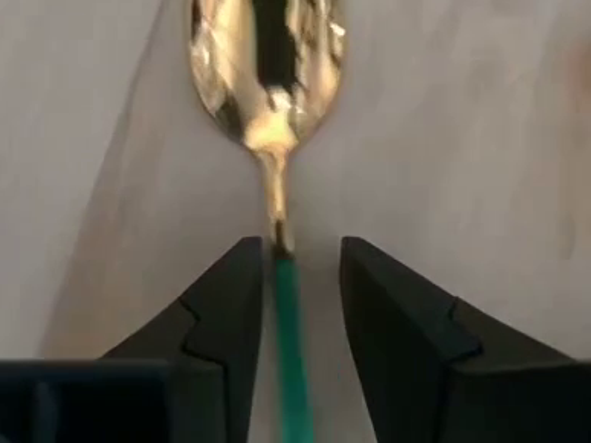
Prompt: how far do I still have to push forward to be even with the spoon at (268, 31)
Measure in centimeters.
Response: 1.1 cm

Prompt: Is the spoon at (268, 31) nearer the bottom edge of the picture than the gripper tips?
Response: no

